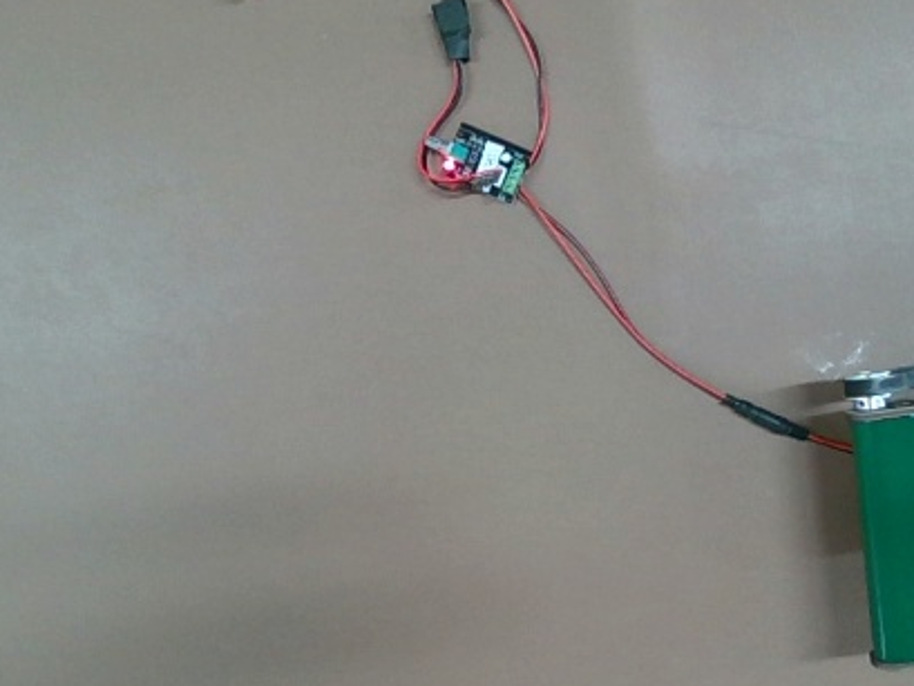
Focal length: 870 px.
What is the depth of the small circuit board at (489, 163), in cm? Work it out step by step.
Actual size: about 4.9 cm
Endpoints: (450, 146), (521, 178)
Apparent size = sqrt((521 - 450)^2 + (178 - 146)^2) = 78 px
Distance = focal length * actual size / apparent size = 870 * 4.9 / 78 = 54.7 cm
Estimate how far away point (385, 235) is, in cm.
56.1
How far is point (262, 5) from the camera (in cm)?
54.4
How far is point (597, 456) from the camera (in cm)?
57.5
